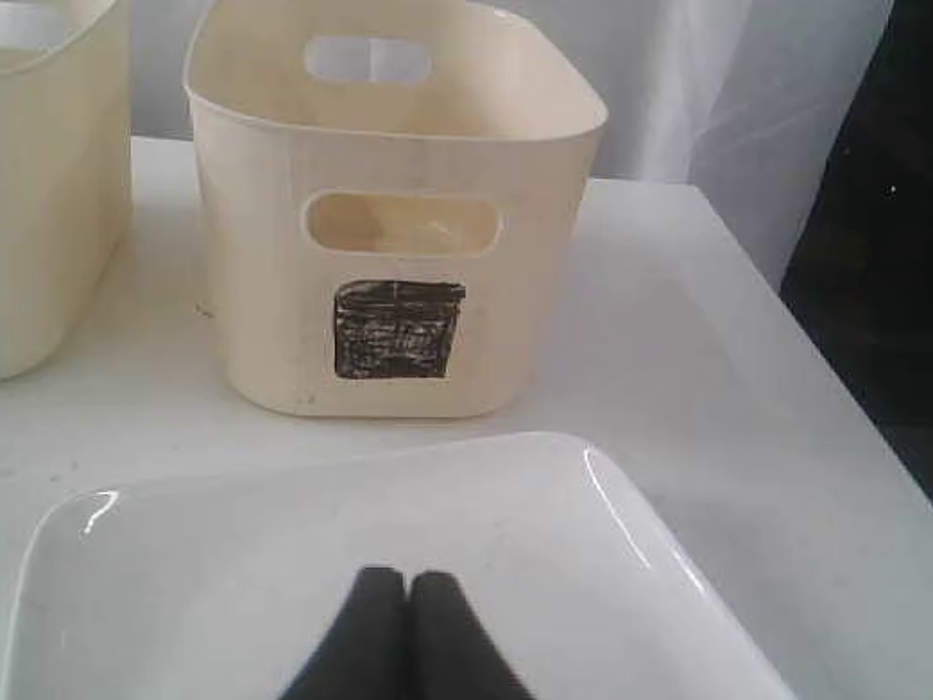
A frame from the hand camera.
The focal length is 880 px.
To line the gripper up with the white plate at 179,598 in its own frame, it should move 8 cm to the left and 12 cm down.
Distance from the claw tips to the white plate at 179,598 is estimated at 24 cm.
